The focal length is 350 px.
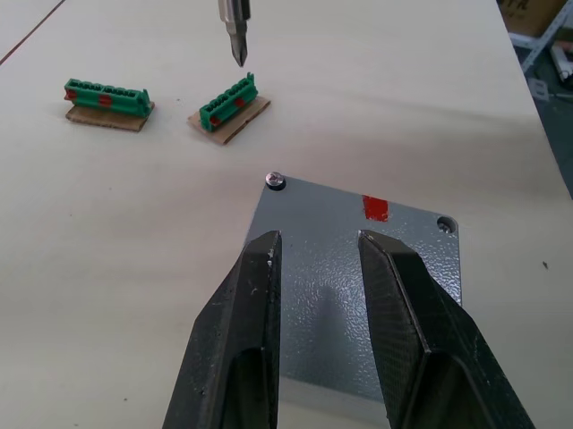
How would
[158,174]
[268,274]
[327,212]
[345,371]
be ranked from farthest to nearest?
[158,174] → [327,212] → [345,371] → [268,274]

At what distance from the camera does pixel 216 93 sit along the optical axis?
234 mm

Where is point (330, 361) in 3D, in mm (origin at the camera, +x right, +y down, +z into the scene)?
(13, 44, 105)

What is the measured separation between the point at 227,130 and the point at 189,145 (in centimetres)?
2.4

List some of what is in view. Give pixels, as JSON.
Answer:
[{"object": "lid", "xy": [358, 295]}]

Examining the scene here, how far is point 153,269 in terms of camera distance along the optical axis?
0.526 ft

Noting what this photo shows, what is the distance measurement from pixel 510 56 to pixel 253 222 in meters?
0.296

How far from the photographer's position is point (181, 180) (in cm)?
19.2

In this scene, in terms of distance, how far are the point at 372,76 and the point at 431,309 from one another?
0.233 m

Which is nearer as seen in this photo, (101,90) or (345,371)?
(345,371)

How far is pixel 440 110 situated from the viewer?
0.248 meters

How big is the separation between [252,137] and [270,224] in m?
0.099

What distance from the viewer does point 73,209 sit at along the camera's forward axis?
6.85 inches

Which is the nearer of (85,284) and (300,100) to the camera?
(85,284)

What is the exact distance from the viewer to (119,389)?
0.133m

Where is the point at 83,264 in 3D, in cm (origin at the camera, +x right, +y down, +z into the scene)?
(-9.2, 2.3, 15.8)

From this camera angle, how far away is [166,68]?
0.791ft

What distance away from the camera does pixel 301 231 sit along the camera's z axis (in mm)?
127
